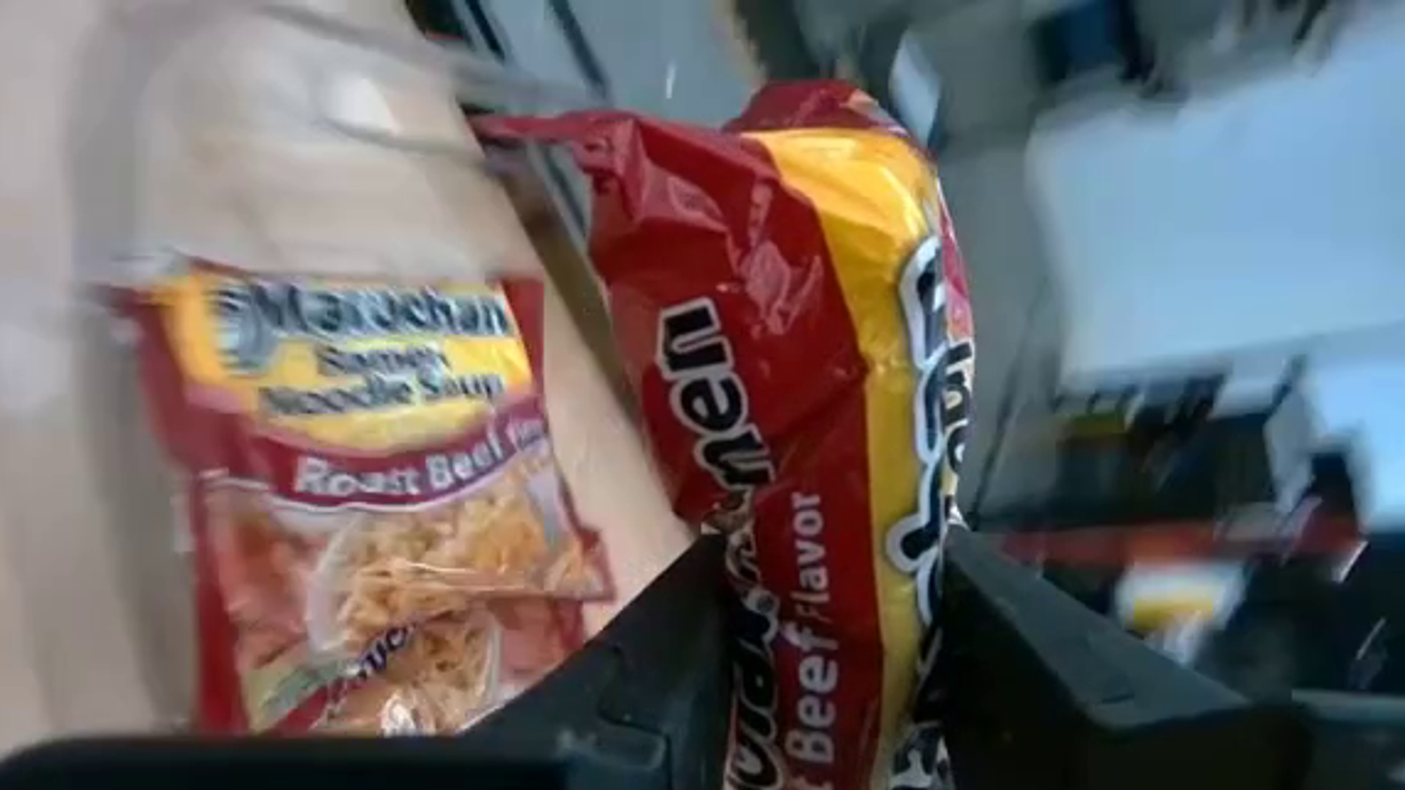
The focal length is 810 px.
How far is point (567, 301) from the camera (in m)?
0.334
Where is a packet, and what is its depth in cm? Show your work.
Location: (399, 557)
Opposite edges: (190, 521), (552, 452)
Apparent size = √((552 − 190)² + (521 − 452)²) = 369 px
Actual size ≈ 10.0 cm
Distance from the camera = focal length × actual size / apparent size = 810 × 10.0 / 369 = 22.0 cm
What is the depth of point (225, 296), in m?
0.195
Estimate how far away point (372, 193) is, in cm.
26.4
